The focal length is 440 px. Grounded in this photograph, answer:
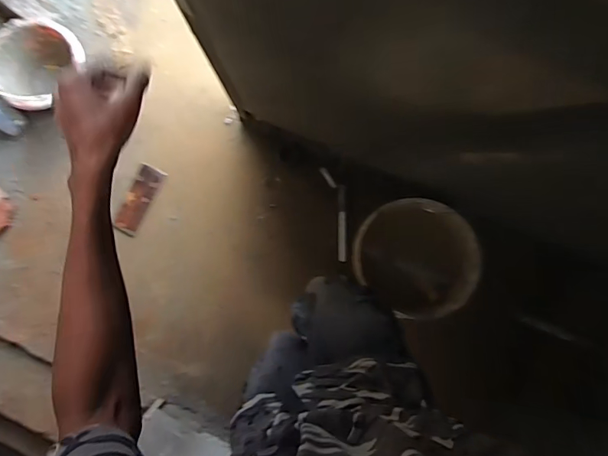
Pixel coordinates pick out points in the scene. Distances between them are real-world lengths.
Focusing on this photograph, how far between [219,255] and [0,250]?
0.845 m

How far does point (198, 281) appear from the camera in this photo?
1634 millimetres

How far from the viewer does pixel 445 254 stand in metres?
1.278

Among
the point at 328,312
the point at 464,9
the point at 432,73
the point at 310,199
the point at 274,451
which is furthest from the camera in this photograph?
the point at 310,199

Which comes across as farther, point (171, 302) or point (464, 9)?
point (171, 302)

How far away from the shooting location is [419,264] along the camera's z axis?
132.7 centimetres

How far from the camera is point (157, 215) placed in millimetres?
1602

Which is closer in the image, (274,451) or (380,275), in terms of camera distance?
(274,451)

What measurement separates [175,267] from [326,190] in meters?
0.628

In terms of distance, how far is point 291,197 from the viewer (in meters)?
1.595

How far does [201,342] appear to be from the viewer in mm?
1616

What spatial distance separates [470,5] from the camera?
0.584m

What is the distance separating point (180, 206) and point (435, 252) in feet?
2.969

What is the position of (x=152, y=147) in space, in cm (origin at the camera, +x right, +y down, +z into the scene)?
(-57.7, -30.7, 165.0)

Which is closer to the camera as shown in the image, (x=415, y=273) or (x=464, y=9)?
(x=464, y=9)

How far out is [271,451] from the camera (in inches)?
19.98

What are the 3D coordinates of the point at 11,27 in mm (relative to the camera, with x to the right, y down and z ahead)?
(-1006, -689, 1460)

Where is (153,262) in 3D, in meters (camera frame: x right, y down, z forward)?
(-0.557, 0.126, 1.603)

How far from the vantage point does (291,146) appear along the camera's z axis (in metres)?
1.577

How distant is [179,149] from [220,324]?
67.2 centimetres

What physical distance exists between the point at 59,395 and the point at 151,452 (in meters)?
0.950

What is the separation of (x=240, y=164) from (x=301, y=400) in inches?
44.37

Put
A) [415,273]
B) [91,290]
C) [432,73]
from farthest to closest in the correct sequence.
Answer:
[415,273]
[432,73]
[91,290]
